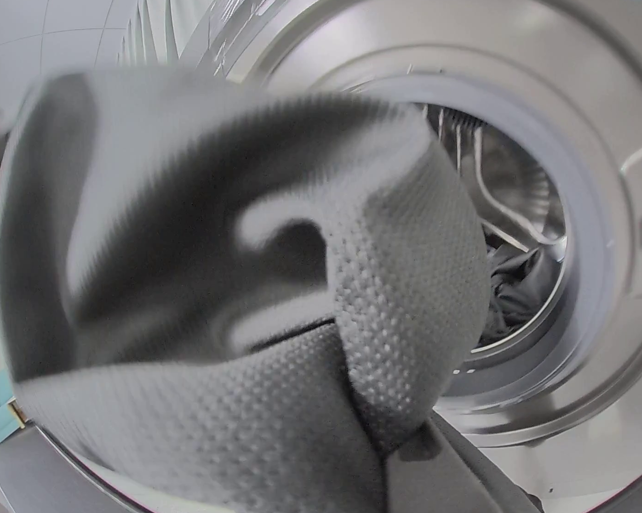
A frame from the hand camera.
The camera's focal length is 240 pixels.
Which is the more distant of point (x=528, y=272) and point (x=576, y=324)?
point (x=528, y=272)
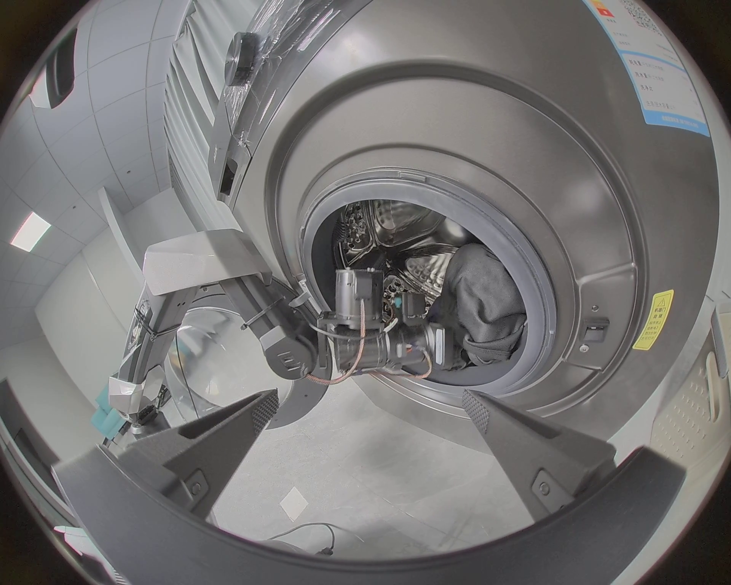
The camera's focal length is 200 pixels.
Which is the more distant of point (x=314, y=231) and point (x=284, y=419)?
point (x=284, y=419)
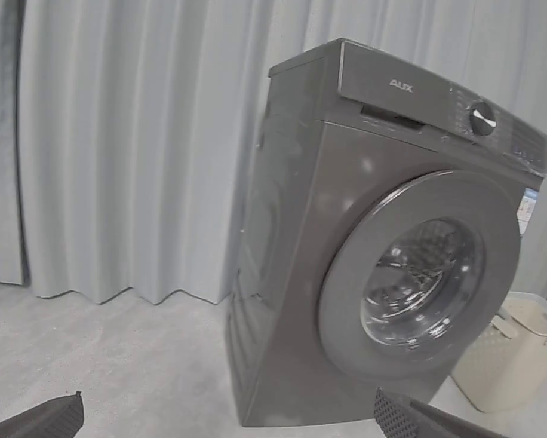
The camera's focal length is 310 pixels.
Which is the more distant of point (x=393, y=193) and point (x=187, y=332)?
point (x=187, y=332)
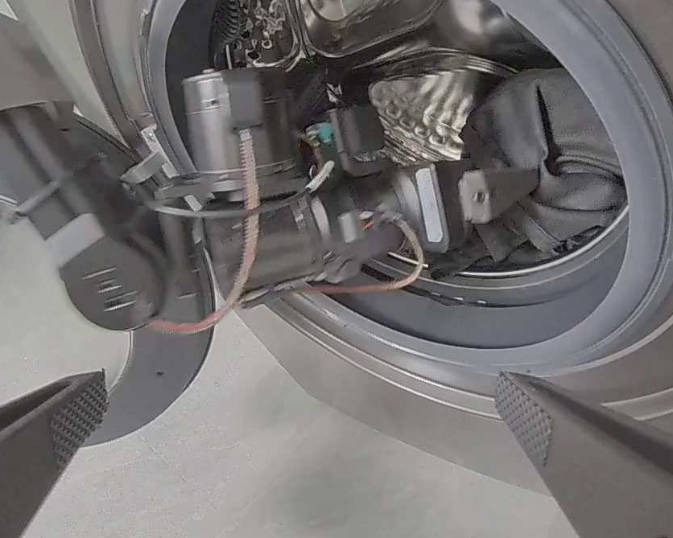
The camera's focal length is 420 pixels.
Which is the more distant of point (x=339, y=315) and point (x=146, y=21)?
point (x=339, y=315)
